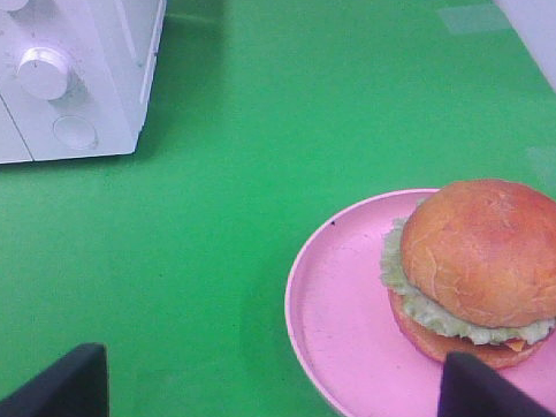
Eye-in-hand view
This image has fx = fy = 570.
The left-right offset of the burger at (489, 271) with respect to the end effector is 11.6 cm to the right.
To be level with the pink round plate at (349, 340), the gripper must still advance 23.5 cm.
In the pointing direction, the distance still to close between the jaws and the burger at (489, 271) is 17.9 cm.
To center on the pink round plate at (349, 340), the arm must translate right.
